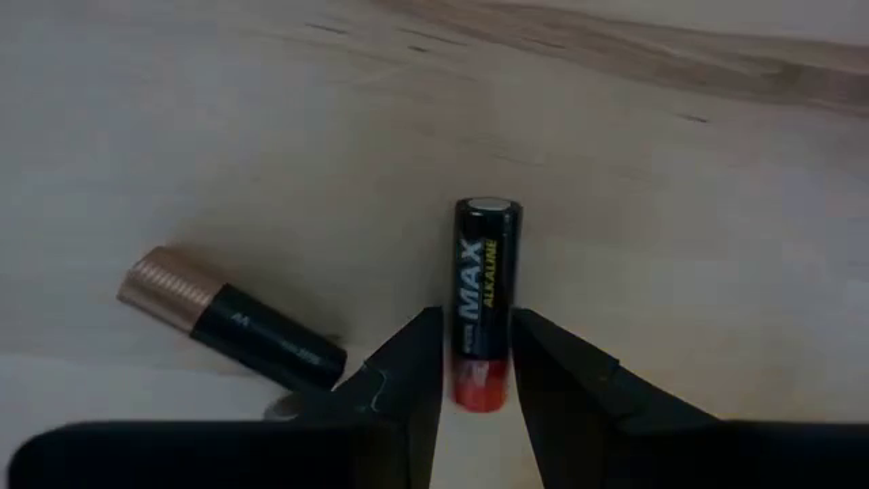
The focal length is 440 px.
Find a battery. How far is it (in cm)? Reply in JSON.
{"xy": [486, 215], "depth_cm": 8.7}
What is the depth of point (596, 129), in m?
0.09
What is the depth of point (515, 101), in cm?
8.9
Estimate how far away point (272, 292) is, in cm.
10.1
